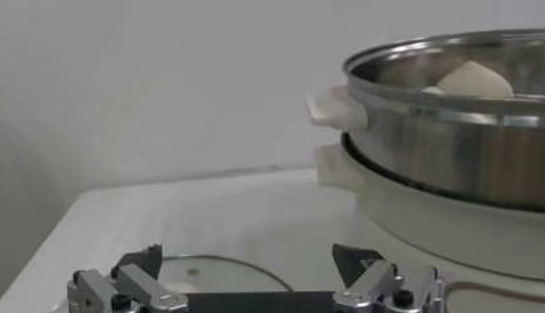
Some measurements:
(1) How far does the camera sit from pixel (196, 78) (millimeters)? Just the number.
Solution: 669
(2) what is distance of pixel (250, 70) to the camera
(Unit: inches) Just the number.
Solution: 26.4
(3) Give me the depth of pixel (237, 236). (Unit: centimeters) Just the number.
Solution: 55.3
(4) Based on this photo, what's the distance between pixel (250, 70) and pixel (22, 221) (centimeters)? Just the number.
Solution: 50.3
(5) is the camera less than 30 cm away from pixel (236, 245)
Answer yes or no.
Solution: no
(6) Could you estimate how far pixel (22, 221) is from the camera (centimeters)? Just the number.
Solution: 74.2
